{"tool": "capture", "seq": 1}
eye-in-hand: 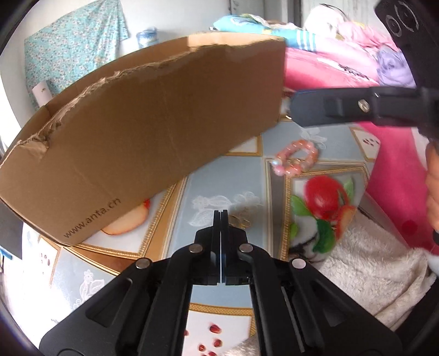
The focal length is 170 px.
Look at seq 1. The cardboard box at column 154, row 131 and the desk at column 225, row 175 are 0.08 m apart.
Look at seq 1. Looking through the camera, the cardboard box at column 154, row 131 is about 0.11 m away.
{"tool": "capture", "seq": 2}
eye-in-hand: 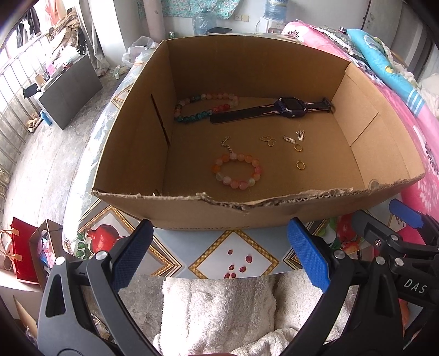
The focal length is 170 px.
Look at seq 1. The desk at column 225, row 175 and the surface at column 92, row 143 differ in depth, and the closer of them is the surface at column 92, row 143.
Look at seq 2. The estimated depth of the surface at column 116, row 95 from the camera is 0.28 m.
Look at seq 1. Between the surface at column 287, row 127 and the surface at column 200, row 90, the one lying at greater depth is the surface at column 287, row 127.
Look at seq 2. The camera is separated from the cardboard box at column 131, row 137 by 0.11 m.
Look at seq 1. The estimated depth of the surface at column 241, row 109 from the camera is 0.15 m.
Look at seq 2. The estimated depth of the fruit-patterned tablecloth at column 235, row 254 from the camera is 0.16 m.
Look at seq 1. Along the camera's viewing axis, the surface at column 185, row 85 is 0.10 m out.
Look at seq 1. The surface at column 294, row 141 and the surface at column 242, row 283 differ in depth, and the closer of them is the surface at column 242, row 283.
